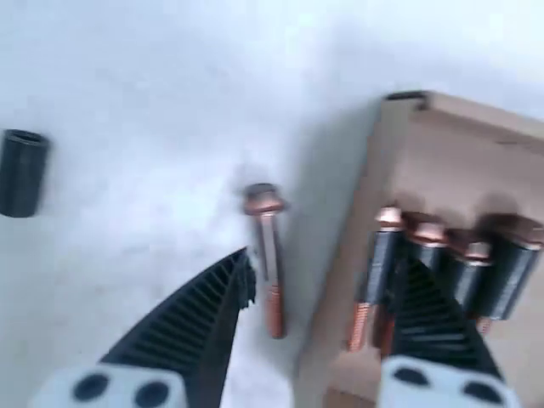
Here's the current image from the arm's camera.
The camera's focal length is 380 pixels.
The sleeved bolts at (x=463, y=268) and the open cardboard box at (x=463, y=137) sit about 2 in from each other.
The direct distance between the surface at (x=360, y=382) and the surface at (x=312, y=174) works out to 4 in.
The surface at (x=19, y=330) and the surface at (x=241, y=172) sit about 6 in from each other.
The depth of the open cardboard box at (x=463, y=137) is 6 in.
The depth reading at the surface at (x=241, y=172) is 7 in.
